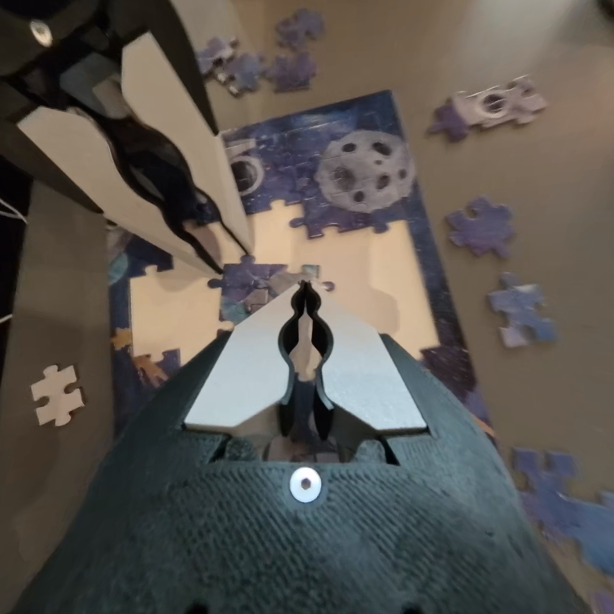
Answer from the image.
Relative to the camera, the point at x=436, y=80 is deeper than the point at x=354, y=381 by 0.103 m.
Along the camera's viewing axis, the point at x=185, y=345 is 0.164 m out.
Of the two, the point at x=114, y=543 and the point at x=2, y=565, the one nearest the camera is the point at x=114, y=543.
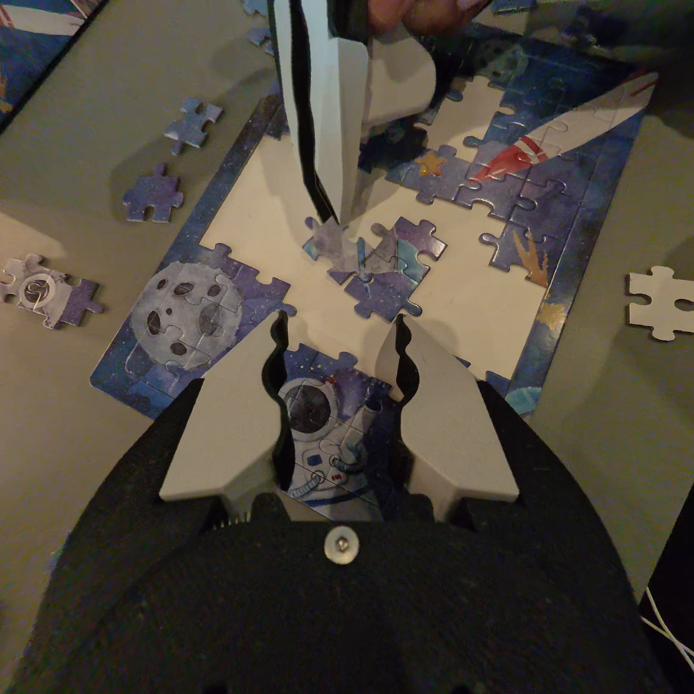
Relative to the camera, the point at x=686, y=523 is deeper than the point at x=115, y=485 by 0.066 m.
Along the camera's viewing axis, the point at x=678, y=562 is 0.126 m out.
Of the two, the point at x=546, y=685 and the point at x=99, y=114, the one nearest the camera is the point at x=546, y=685.
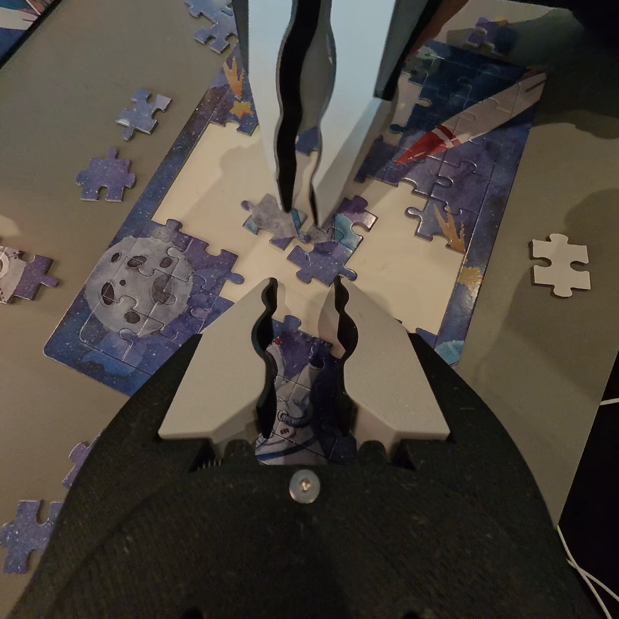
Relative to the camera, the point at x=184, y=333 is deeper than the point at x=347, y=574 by 0.108 m.
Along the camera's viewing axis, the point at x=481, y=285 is 0.151 m out.
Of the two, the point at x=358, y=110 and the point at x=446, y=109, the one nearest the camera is the point at x=358, y=110.
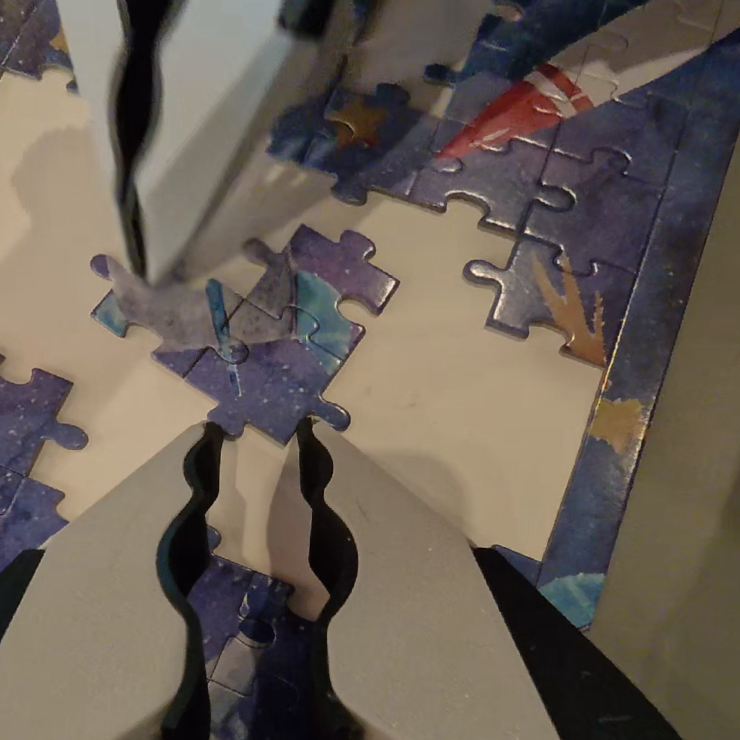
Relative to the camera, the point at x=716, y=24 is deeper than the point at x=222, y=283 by 0.053 m.
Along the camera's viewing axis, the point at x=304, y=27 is 0.123 m out.
